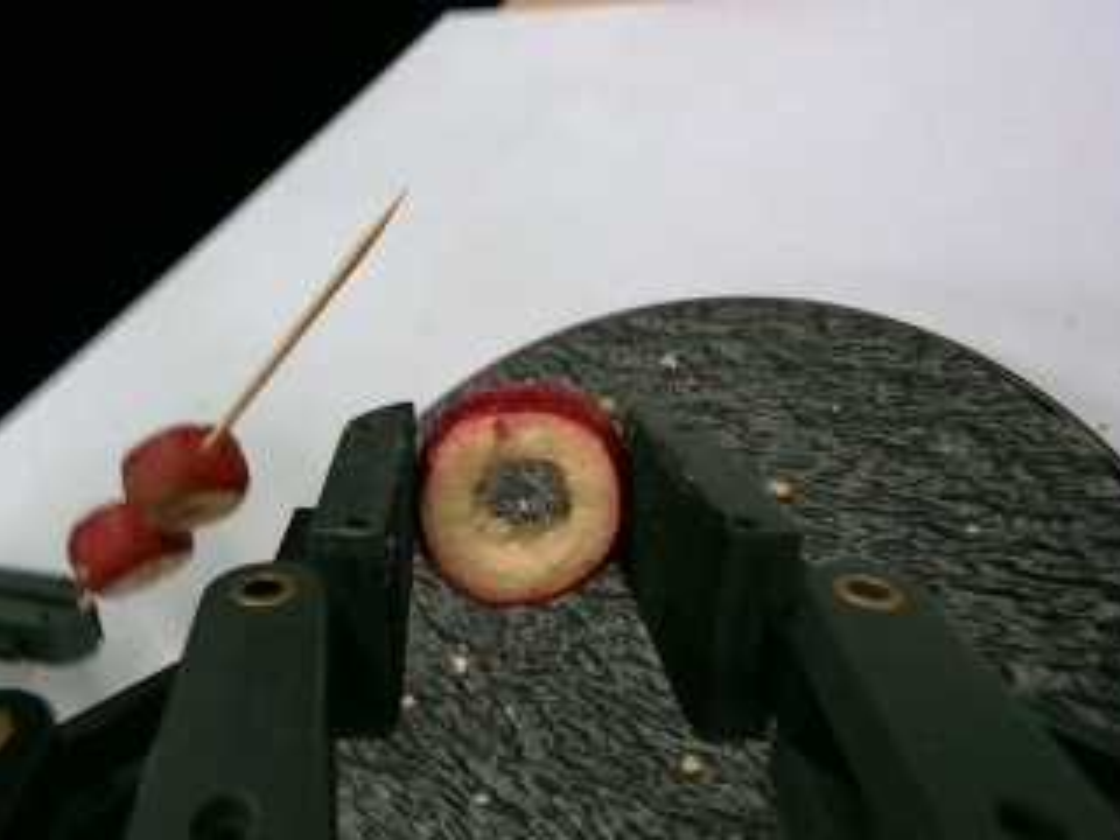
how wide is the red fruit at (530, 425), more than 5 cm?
no
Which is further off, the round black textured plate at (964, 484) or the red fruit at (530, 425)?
round black textured plate
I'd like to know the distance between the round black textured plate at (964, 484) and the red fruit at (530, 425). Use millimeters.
132
